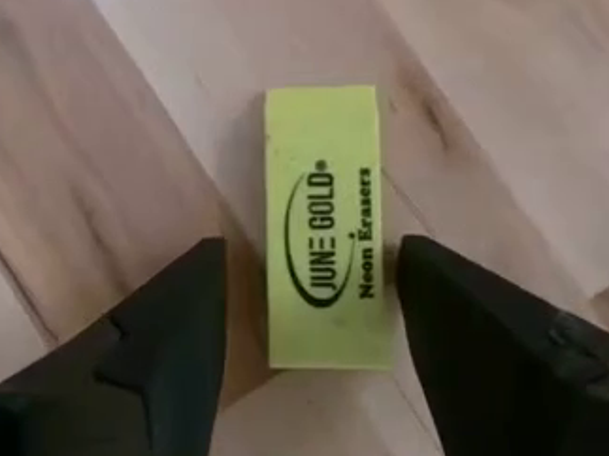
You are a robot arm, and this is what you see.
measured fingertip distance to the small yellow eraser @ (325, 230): 1 centimeter
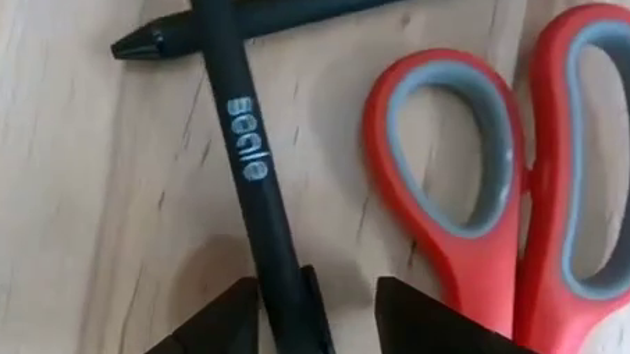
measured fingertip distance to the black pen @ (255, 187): 3 centimeters
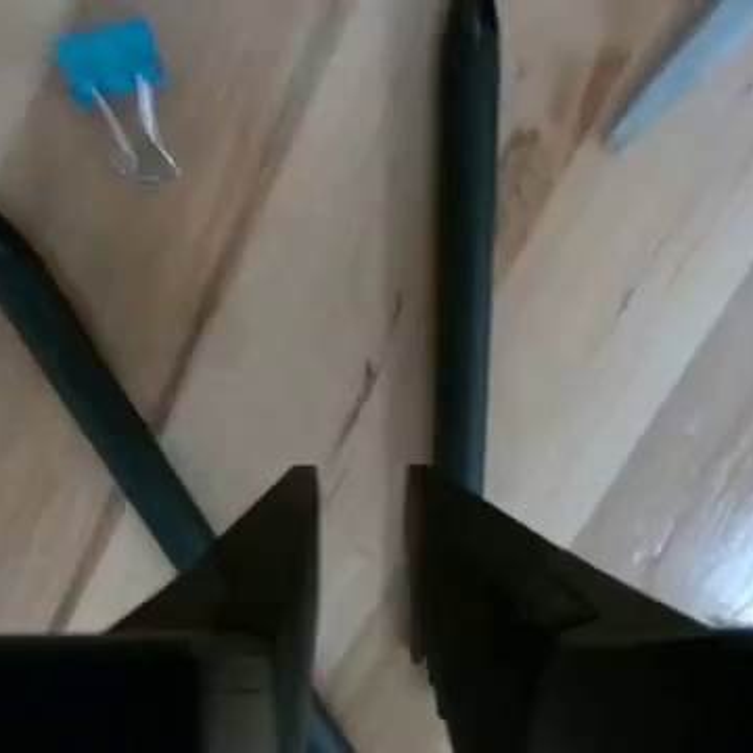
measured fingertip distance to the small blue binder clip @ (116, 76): 8 centimeters
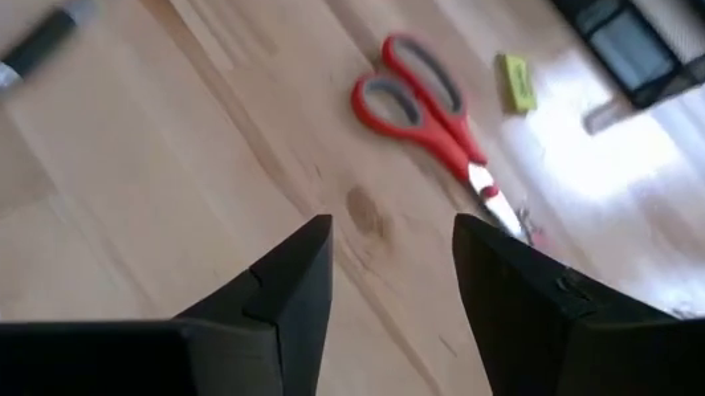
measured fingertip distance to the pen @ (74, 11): 21 centimeters
